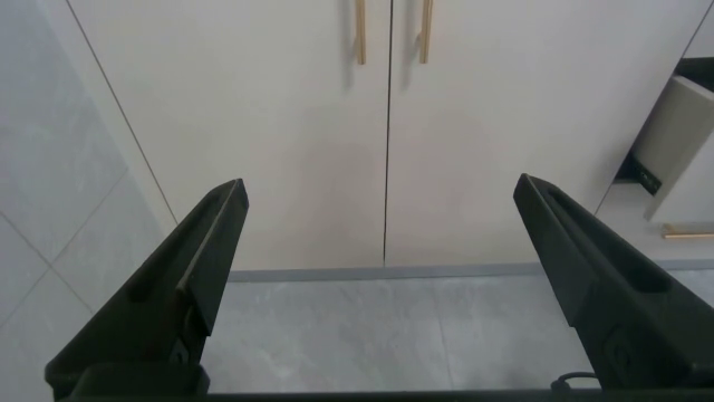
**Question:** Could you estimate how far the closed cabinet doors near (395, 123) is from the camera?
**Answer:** The closed cabinet doors near (395, 123) sits about 54.7 cm away.

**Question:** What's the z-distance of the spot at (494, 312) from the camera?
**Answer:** Maybe 82.3 cm.

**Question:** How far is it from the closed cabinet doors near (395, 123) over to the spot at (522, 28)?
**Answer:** I get 20.5 cm.

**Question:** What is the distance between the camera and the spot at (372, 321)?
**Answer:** Somewhere near 81.5 cm.

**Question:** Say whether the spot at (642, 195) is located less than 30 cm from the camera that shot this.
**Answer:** No.

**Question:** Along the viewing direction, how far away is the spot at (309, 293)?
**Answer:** It's 87.4 cm away.

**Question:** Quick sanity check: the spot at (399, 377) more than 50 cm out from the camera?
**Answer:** Yes.

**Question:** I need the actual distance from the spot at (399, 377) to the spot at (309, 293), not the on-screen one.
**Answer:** About 28.6 cm apart.

